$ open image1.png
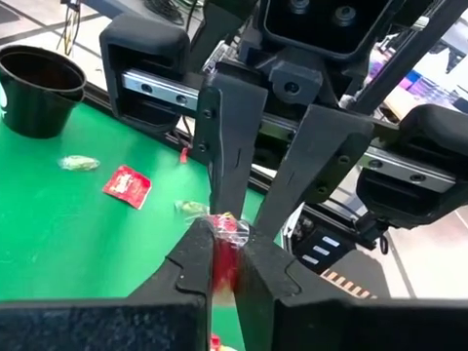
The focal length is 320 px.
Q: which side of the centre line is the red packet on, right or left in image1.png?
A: left
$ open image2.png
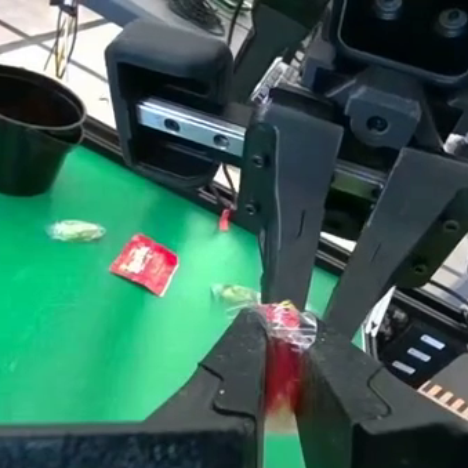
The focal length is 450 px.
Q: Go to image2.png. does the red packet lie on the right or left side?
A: left
